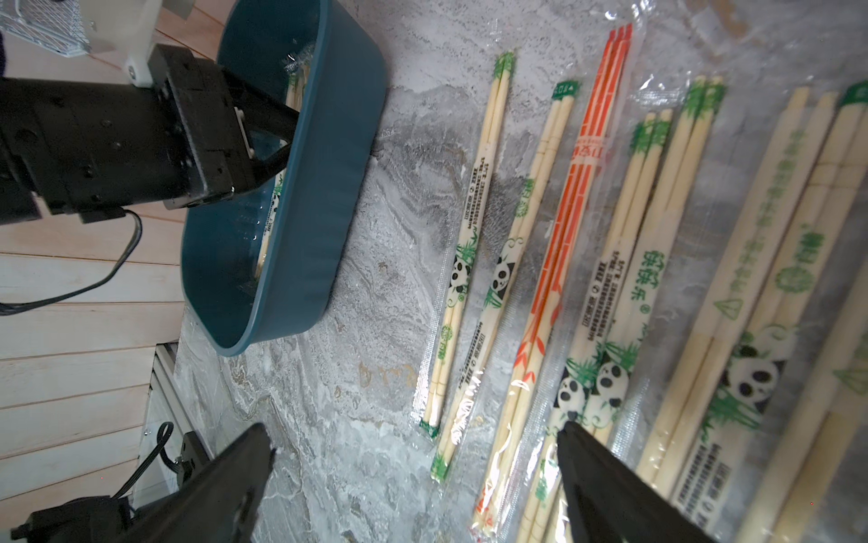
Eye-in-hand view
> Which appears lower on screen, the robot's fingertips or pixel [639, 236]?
The robot's fingertips.
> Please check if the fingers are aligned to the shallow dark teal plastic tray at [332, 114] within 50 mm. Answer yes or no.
No.
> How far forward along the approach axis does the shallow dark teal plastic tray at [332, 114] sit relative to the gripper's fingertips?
About 0.138 m.
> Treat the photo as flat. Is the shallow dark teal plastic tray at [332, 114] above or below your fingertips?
Above.
